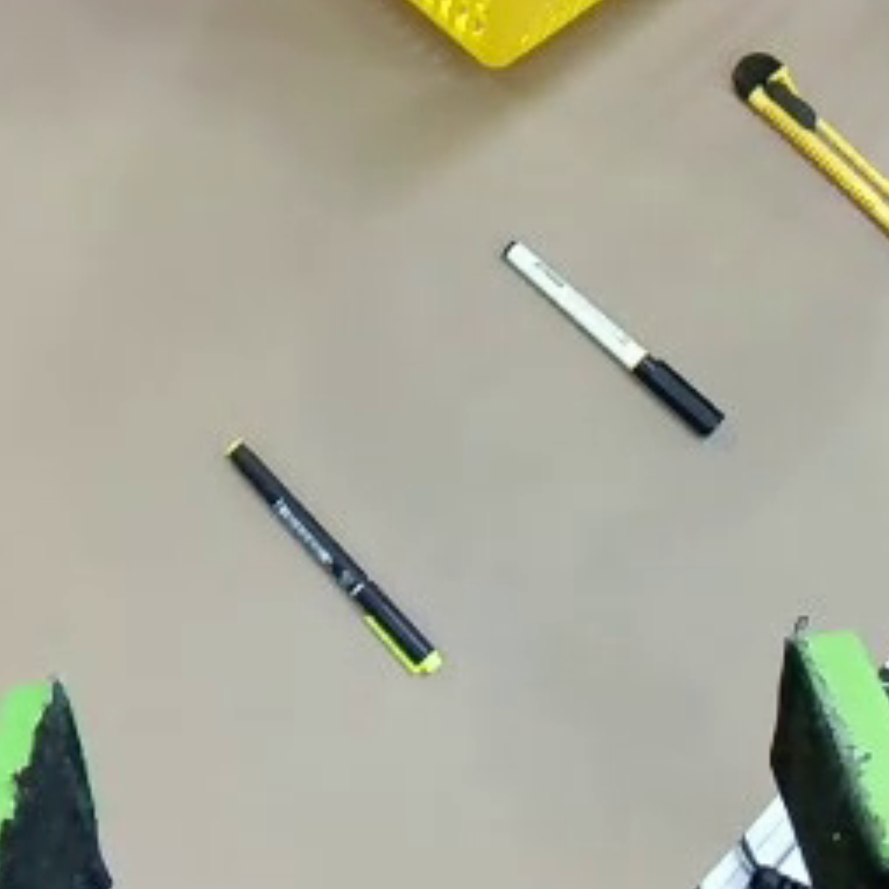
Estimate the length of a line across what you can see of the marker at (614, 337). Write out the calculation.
Actual size ≈ 13.8 cm
Opposite edges: (511, 244), (716, 429)
Size in the image = √((716 - 511)² + (429 - 244)²) = 276 px
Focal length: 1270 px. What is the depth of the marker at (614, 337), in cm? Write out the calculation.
Depth = focal length · actual size / size in the image = 1270 · 13.8 / 276 = 63.5 cm
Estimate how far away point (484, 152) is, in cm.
66.1
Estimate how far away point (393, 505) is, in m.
0.566
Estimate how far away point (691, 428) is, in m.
0.601
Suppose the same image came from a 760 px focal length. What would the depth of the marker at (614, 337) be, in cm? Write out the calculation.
Depth = focal length · actual size / size in the image = 760 · 13.8 / 276 = 38.0 cm
